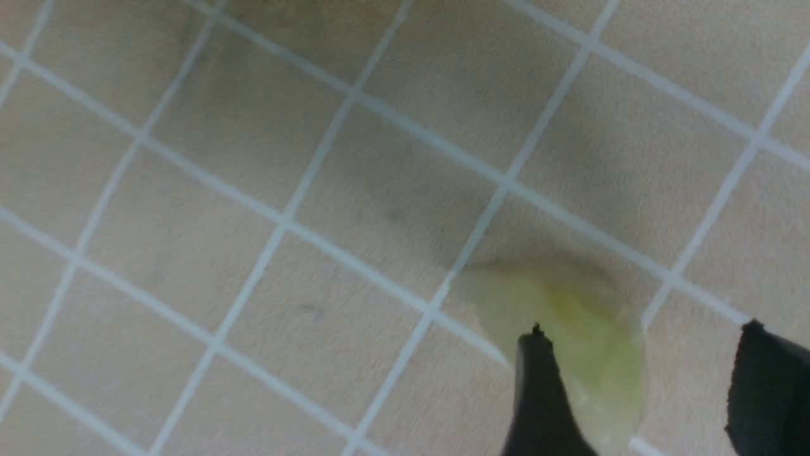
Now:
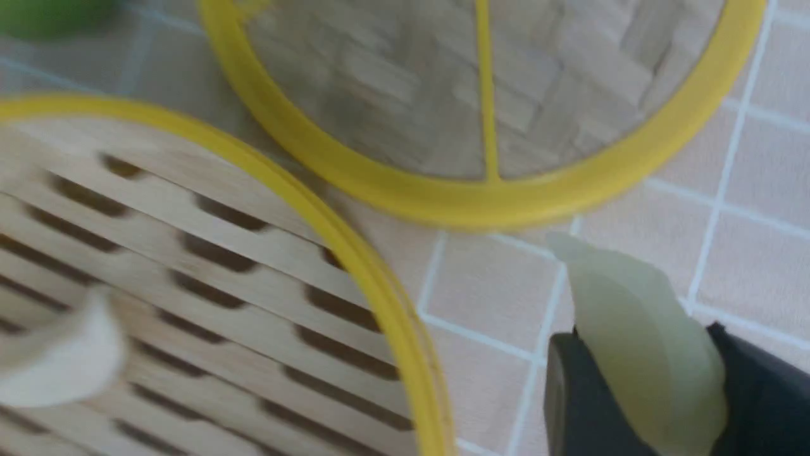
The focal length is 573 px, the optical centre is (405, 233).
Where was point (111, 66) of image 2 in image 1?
out of view
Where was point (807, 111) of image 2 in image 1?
out of view
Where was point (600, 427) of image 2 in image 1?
on the gripper
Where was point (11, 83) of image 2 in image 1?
out of view
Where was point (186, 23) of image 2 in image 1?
out of view
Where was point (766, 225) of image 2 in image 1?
out of view
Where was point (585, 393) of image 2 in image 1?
on the gripper
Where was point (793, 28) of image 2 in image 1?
out of view
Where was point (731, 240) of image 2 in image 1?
out of view
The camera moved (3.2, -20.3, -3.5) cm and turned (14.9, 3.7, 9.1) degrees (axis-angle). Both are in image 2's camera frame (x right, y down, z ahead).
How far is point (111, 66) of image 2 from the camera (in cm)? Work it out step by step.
Match in image 1: out of view, so can't triangulate
Estimated depth ≈ 27.3 cm
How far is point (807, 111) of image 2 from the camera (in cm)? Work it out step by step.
Match in image 1: out of view, so can't triangulate
Estimated depth ≈ 24.5 cm
